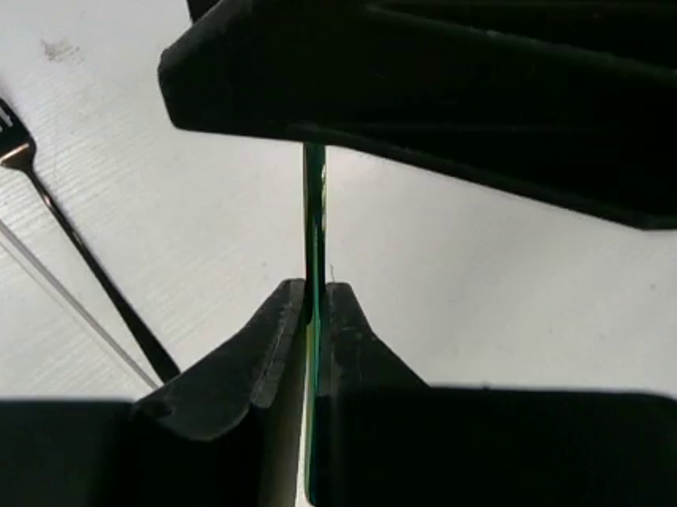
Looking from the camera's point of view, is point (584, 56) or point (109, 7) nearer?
point (584, 56)

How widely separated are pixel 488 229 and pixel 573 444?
0.39 meters

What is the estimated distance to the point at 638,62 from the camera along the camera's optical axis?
0.207 ft

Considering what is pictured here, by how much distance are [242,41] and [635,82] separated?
0.150ft

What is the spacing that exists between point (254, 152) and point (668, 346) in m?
0.33

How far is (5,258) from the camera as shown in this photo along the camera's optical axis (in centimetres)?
34.3

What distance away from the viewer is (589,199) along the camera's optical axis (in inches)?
2.86

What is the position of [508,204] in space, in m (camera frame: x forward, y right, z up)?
(0.418, 0.115, 0.033)

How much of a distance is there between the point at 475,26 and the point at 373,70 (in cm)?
1.3

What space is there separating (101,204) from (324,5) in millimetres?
316

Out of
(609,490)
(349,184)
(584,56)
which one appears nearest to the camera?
(609,490)

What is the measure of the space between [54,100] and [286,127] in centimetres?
31.7

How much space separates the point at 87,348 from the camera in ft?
1.17

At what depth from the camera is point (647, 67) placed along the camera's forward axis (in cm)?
6.3

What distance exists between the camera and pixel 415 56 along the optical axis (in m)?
0.07

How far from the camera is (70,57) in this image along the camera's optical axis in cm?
34.8

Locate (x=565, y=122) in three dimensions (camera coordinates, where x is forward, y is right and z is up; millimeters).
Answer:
(69, 26, 15)

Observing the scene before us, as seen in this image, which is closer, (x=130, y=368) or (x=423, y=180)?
(x=130, y=368)

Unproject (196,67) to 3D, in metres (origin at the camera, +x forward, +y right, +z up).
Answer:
(0.080, -0.019, 0.025)

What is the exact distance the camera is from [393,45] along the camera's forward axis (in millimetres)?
70

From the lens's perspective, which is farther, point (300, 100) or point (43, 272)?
point (43, 272)

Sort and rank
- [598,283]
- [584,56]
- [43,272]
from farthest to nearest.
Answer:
[598,283]
[43,272]
[584,56]

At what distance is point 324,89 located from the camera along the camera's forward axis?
0.248 ft
